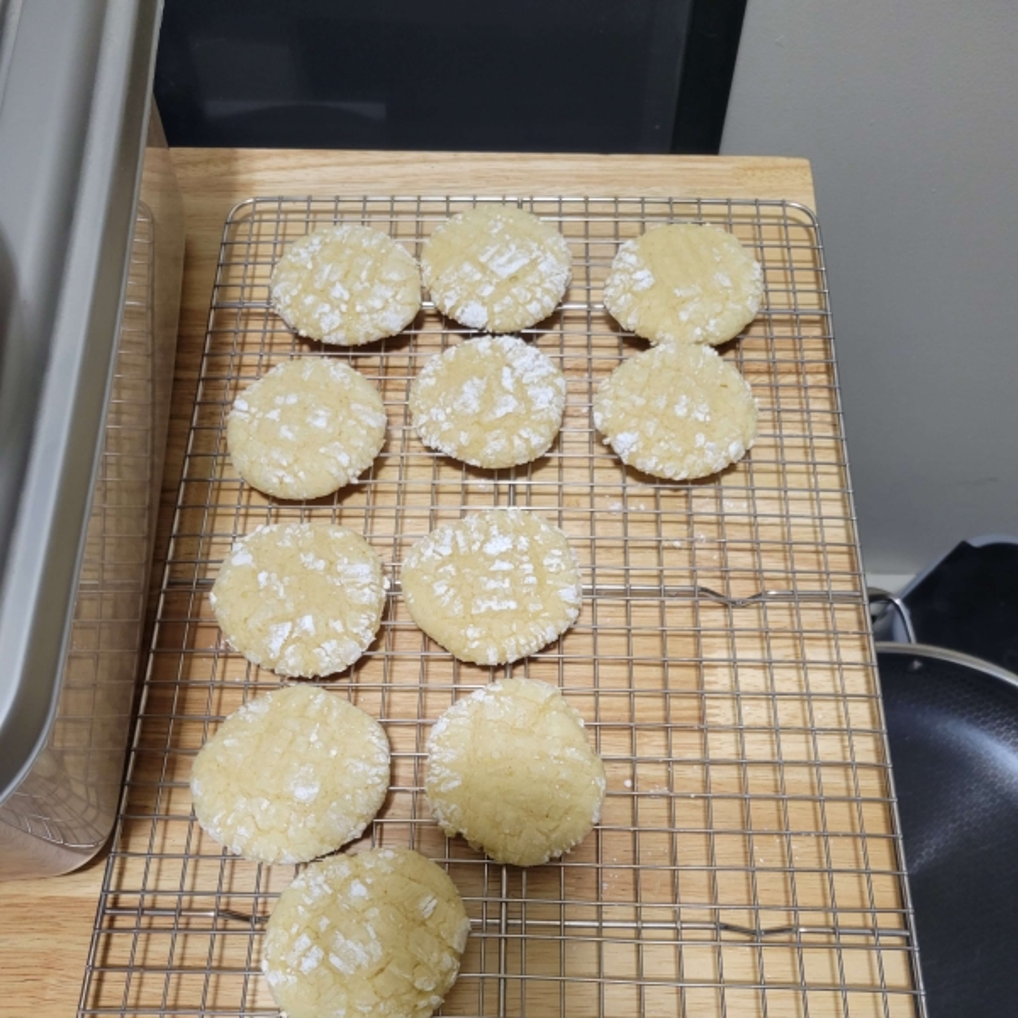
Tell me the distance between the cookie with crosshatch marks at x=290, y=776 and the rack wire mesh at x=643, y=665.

14.9 cm.

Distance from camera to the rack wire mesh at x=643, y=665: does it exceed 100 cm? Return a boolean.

False

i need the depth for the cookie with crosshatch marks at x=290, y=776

54.8 cm.

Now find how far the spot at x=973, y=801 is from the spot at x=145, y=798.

36.7 cm.

